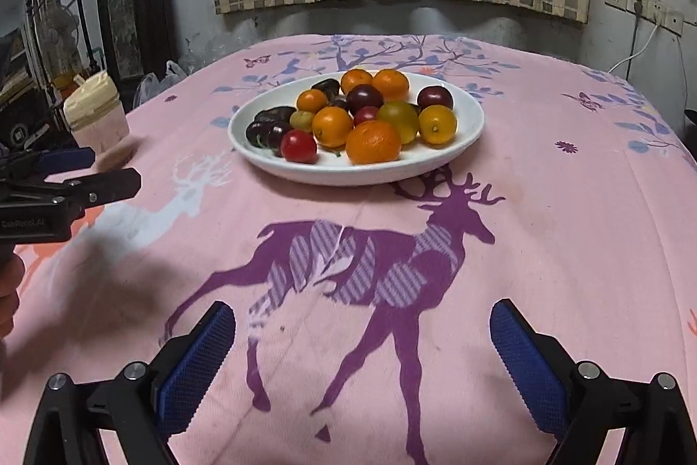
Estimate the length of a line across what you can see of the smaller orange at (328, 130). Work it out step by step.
Physical size: about 3.7 cm
Edges: (321, 144), (341, 108)
Size in the image = sqrt((341 - 321)^2 + (144 - 108)^2) = 41 px
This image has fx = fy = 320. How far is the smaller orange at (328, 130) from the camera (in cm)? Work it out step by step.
Depth = focal length * physical size / size in the image = 320 * 3.7 / 41 = 28.9 cm
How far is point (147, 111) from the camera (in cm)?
44.6
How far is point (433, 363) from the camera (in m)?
0.15
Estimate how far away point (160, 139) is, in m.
0.36
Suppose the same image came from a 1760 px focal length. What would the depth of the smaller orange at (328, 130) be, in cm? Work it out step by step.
Depth = focal length * physical size / size in the image = 1760 * 3.7 / 41 = 158.8 cm
